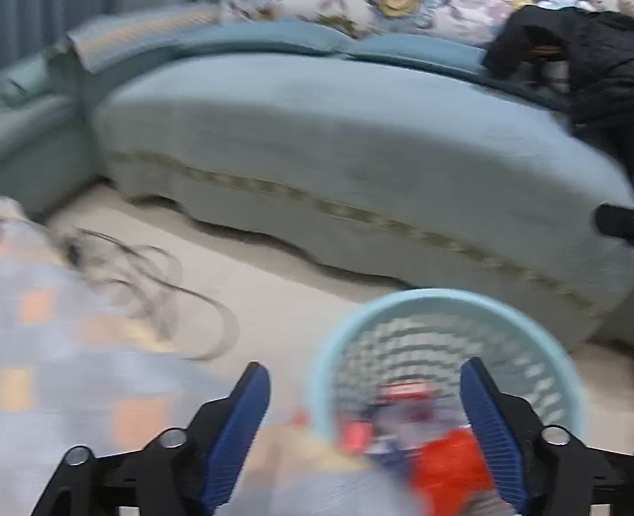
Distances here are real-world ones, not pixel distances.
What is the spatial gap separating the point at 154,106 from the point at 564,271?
3.443ft

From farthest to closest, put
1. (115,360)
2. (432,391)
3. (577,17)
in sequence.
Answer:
1. (577,17)
2. (432,391)
3. (115,360)

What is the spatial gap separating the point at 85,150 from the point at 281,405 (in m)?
1.21

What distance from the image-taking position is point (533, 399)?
31.4cm

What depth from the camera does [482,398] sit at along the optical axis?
0.09 metres

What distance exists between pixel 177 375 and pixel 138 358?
0.117ft

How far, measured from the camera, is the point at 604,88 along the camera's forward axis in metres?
0.46

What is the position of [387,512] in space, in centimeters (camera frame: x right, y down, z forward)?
(3.2, 13.0, 14.5)

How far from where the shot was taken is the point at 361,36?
103.1 cm

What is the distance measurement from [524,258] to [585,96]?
369 millimetres

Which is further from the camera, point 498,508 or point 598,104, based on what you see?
point 598,104

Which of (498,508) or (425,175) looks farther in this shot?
(425,175)

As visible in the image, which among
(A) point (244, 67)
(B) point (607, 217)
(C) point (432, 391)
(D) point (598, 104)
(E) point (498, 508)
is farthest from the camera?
(A) point (244, 67)

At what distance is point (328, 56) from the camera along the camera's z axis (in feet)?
2.98

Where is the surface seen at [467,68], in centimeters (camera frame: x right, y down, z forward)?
(35.9, -48.5, 74.5)

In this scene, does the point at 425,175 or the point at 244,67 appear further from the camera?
the point at 244,67

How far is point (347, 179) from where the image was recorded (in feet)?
2.26

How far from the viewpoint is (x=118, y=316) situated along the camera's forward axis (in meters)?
0.26

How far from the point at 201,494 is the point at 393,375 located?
39.9 centimetres

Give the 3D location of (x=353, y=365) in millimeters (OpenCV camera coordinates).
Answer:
(38, 115, 365)

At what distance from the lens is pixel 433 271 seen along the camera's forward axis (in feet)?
2.39

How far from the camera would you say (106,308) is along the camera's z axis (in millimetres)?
268

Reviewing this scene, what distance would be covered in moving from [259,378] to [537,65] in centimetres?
94.9
